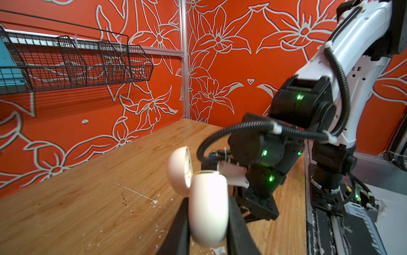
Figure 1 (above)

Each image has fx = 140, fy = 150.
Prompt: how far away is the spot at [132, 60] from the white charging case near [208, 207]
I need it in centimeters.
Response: 73.4

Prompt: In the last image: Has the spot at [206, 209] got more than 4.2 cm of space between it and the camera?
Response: yes

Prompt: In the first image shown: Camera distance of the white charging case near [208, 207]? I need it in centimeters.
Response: 6.9

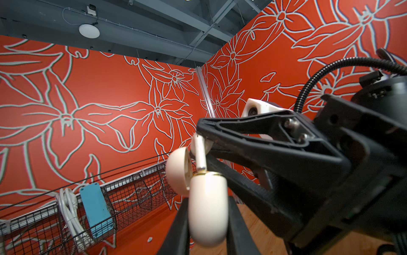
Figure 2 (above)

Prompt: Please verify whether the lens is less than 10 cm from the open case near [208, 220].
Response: yes

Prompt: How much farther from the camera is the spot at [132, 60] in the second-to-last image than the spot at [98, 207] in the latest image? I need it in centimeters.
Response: 21.8

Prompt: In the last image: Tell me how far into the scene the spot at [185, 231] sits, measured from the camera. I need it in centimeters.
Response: 6.9

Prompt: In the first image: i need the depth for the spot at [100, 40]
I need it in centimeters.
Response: 53.8

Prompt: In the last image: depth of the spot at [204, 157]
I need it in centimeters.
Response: 8.9

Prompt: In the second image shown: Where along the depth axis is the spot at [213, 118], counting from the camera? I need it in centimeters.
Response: 10.1

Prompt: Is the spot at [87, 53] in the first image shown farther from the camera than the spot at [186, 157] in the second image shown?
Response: yes

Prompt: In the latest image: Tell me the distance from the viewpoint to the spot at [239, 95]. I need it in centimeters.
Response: 89.3

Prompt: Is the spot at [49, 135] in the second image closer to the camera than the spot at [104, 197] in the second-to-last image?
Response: no

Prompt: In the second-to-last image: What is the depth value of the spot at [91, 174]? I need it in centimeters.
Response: 48.0

